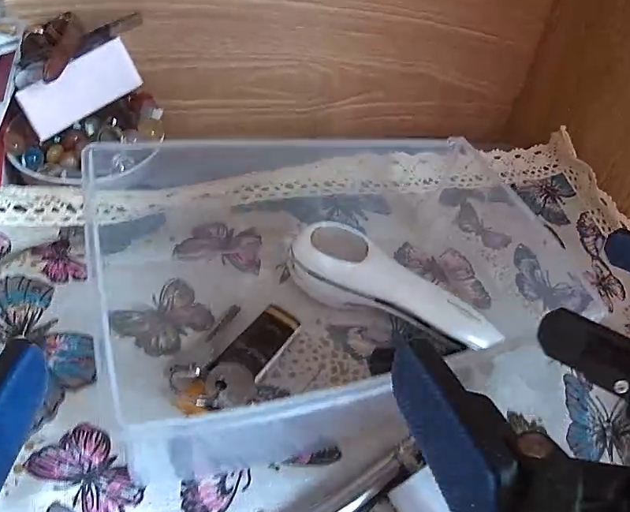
I'm wondering how far pixel 620,251 is from pixel 449,29. Report lengths in inches.
I get 11.6 inches.
I'm wondering how far pixel 426,57 is from pixel 272,12. Report lengths in inches.
I get 6.5 inches.
I'm wondering how far pixel 290,14 is from pixel 159,29. Report lengths in inches.
I get 4.0 inches.
Order pixel 449,29 and pixel 159,29 by distance to the camera: which is closest?
The nearer one is pixel 159,29.
Taking 5 inches as the threshold, is pixel 620,251 beyond it from the camera?
yes
